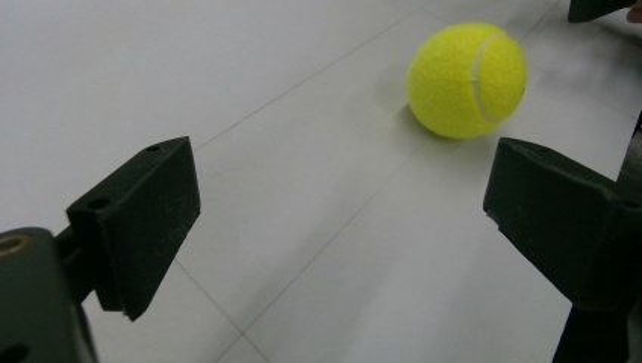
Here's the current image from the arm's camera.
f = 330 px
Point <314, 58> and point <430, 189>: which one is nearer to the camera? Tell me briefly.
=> Point <430, 189>.
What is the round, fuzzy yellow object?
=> A tennis ball
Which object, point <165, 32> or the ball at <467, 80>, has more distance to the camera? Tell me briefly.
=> The farther one is point <165, 32>.
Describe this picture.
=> A yellow tennis ball rests on a pale surface with thin lines, seen between two open dark gripper jaws.
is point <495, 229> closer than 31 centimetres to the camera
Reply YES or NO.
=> YES.
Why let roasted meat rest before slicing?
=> Resting helps the meat keep more of its juices when it is cut.
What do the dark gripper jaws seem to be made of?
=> They look like they are made of hard black plastic.
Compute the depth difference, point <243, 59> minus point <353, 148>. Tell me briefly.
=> Roughly 3.6 centimetres farther from the camera.
